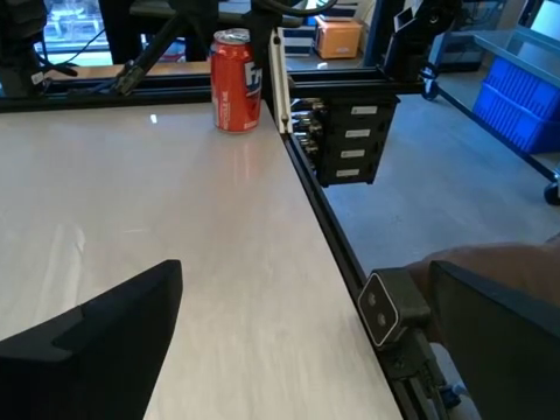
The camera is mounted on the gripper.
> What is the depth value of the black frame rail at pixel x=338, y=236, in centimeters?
39.2 cm
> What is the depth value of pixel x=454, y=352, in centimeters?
9.2 cm
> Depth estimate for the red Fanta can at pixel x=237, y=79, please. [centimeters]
47.8 cm
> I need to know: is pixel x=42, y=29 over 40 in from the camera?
no
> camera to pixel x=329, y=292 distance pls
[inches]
13.3 in
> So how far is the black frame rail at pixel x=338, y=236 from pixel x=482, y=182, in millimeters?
1841 mm
